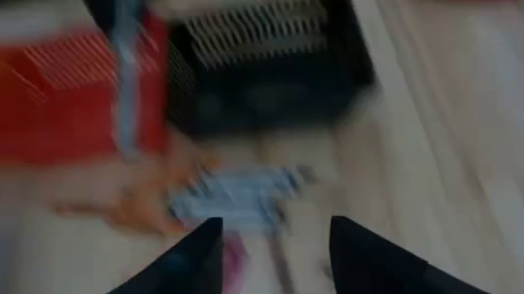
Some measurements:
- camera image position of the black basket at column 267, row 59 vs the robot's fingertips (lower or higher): higher
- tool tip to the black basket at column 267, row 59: 0.263m
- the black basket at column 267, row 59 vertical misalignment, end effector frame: up: 0.030m
